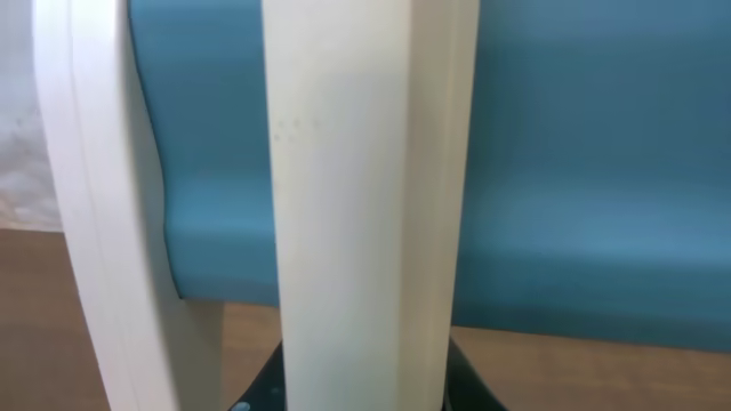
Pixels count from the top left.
Does the spot at (119, 274) or the long white plastic pipette near (366, 206) sit farther from the camera? Tell me briefly.
The spot at (119, 274) is further away.

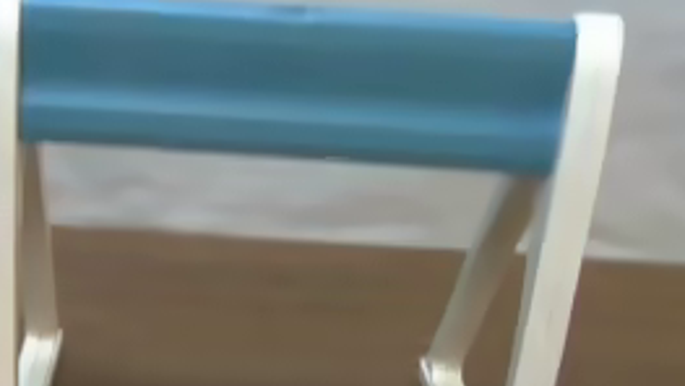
Does the spot at (384, 202) or the spot at (407, 163) sit farther from the camera? Tell me briefly.
The spot at (384, 202) is further away.

